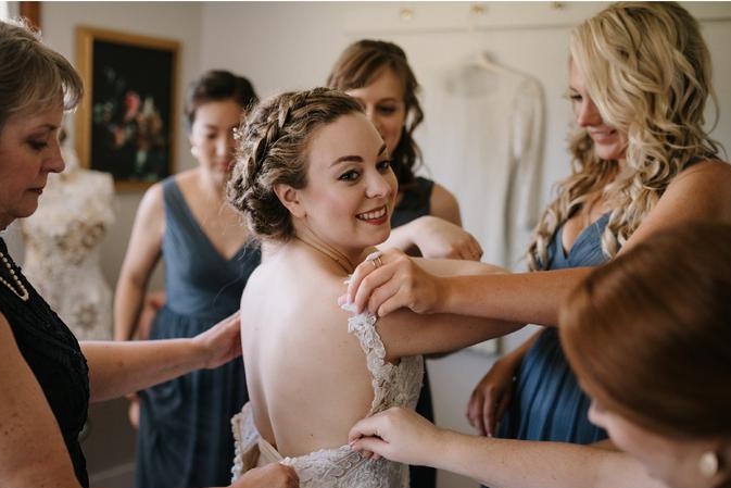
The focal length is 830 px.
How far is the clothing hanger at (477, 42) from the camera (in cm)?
300.0
